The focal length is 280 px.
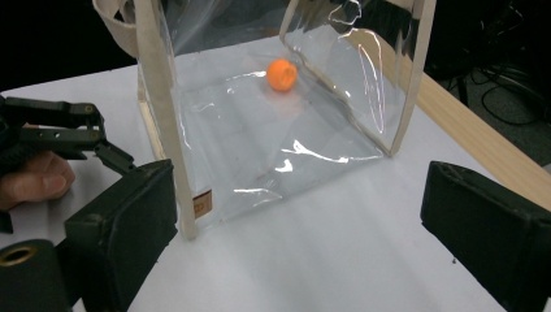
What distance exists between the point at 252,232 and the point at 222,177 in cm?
6.9

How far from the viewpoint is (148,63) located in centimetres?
13.1

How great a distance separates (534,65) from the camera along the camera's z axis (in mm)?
1422

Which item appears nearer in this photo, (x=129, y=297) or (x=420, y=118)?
(x=129, y=297)

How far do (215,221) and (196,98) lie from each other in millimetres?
179

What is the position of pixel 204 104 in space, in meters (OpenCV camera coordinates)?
(-0.092, -0.067, 0.369)

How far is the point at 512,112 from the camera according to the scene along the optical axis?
53.31 inches

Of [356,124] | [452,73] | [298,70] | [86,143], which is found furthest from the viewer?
[452,73]

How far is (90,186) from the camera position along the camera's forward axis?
0.944ft

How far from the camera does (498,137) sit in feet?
1.302

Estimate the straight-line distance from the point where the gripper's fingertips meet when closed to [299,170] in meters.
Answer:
0.205

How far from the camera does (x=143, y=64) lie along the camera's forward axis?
13.1 centimetres

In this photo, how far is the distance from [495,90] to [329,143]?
157.2 cm

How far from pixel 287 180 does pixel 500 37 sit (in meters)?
1.794

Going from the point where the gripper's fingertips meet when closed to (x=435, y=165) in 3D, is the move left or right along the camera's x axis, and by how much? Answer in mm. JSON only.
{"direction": "right", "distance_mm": 38}

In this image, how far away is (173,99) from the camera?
0.491 ft

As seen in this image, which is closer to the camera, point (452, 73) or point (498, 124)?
point (498, 124)

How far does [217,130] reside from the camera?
344 millimetres

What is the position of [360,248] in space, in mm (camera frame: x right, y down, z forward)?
(81, 89, 268)

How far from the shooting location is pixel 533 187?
348 millimetres

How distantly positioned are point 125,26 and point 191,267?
0.194 m

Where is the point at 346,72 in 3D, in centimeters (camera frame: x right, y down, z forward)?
(10.4, -12.2, 41.3)

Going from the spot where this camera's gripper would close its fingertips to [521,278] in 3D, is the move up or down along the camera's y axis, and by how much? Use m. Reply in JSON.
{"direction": "down", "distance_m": 0.020}

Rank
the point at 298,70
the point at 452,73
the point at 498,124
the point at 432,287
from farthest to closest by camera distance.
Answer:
the point at 452,73
the point at 498,124
the point at 298,70
the point at 432,287

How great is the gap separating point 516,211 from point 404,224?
9.68 inches

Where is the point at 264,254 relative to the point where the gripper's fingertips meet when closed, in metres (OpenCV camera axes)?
(-0.019, 0.084, 0.147)

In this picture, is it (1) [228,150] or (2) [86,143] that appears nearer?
(2) [86,143]
